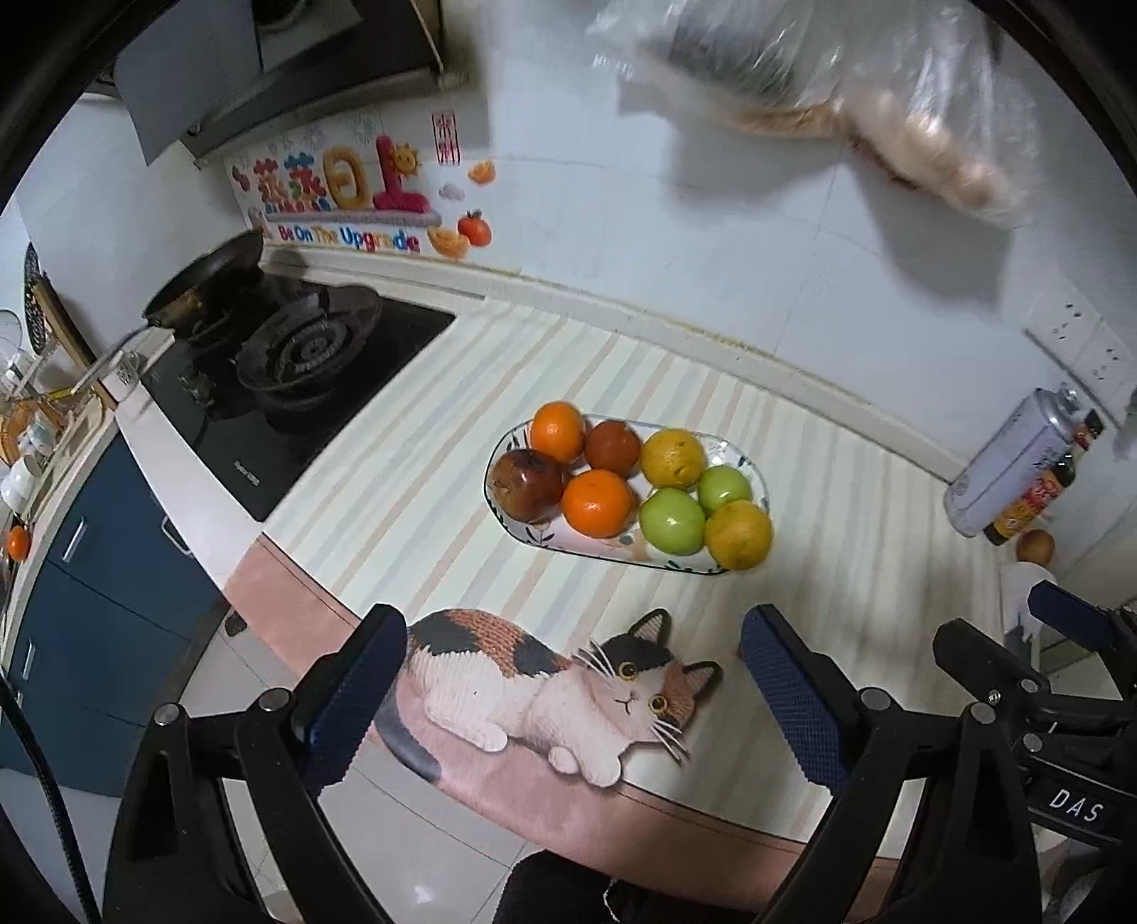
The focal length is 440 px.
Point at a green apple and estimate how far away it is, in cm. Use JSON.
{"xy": [673, 517], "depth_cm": 36.4}
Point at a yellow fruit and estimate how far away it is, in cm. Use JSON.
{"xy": [740, 531], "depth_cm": 33.2}
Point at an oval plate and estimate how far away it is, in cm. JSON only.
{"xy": [629, 546], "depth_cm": 39.8}
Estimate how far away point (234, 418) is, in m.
0.508
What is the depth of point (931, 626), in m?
0.346
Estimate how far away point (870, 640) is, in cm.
34.6
